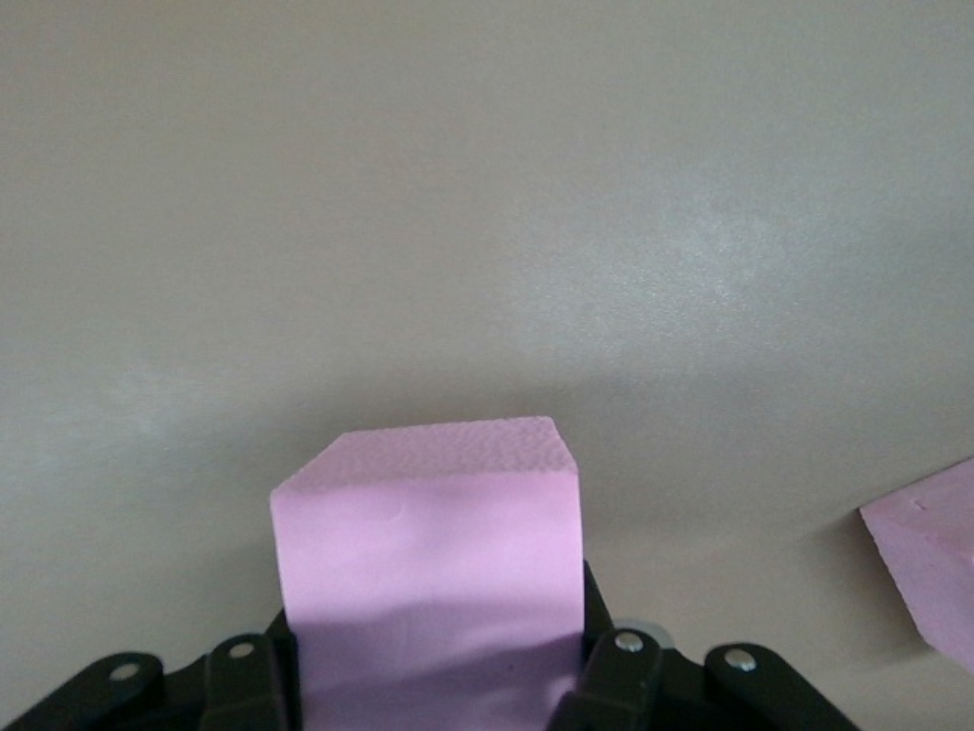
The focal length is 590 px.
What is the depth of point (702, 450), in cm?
23.3
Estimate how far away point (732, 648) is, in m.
0.11
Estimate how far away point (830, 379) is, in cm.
23.0
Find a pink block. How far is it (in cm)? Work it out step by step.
Pixel: (431, 539)
Edges: (283, 593), (579, 570)
Apparent size = √((579 - 283)² + (593 - 570)²) = 297 px
Real size ≈ 5.8 cm
Depth = focal length × real size / apparent size = 590 × 5.8 / 297 = 11.5 cm
